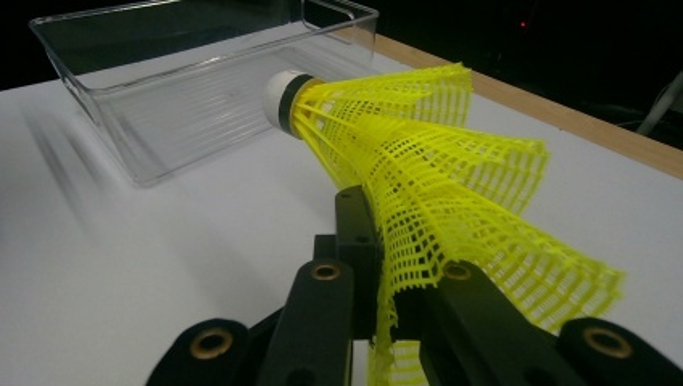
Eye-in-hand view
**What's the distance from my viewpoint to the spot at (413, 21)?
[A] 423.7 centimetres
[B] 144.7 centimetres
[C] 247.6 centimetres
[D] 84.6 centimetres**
B

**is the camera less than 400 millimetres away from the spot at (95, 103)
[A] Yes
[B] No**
A

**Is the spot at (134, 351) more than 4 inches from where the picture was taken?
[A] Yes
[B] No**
A

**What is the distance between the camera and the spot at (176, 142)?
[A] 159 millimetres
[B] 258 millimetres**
B

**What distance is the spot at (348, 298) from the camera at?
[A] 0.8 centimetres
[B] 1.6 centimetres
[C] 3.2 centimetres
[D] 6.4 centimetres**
D

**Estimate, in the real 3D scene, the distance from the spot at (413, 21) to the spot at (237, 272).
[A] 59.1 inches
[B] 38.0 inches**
A

